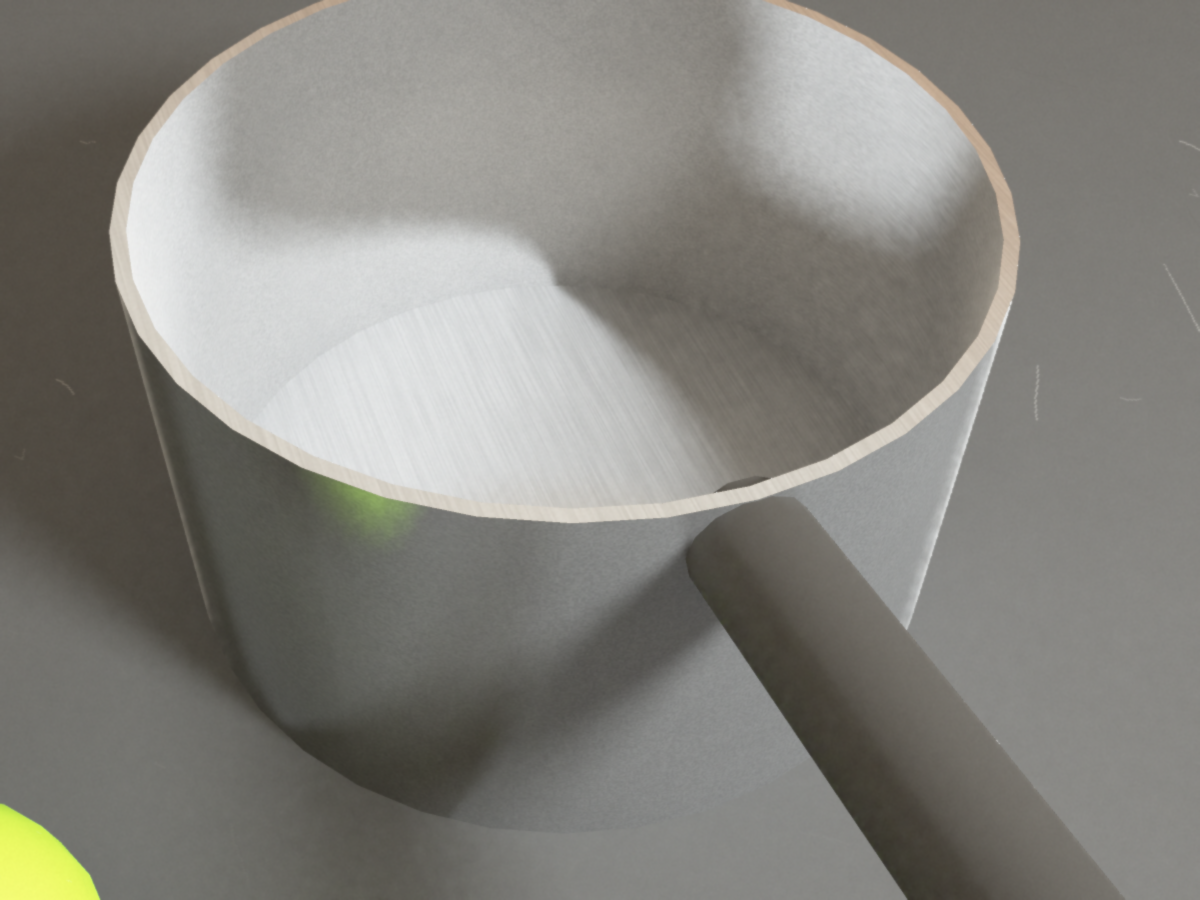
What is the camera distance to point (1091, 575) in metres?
0.369

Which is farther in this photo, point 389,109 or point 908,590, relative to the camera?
point 389,109

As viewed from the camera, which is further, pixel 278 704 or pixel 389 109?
pixel 389 109

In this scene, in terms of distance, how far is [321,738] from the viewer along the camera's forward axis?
1.051 feet

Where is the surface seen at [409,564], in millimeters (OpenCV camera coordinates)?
(-31, 19, 262)

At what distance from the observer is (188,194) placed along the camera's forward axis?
13.15 inches

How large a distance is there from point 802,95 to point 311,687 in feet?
0.561

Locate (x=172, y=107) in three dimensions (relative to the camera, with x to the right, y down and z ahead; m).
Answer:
(-0.085, -0.068, 0.322)

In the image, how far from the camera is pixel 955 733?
21.2 centimetres

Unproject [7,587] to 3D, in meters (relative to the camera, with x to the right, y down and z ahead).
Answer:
(-0.131, 0.030, 0.357)

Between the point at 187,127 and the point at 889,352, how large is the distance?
0.164 m

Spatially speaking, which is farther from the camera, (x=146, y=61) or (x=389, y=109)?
(x=146, y=61)

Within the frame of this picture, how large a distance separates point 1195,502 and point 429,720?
19.9 cm

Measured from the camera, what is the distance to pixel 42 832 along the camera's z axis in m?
0.266

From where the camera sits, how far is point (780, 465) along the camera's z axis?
1.262 ft

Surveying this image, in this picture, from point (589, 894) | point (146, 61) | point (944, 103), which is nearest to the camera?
point (589, 894)

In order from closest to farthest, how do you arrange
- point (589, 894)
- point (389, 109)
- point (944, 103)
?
1. point (589, 894)
2. point (944, 103)
3. point (389, 109)

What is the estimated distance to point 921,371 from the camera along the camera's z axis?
0.360 m

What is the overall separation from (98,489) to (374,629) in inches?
5.02

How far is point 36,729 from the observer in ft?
1.088

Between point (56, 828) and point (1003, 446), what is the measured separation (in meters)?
0.233

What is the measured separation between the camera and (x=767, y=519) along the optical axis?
0.250 m

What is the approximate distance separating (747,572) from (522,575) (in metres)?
0.038
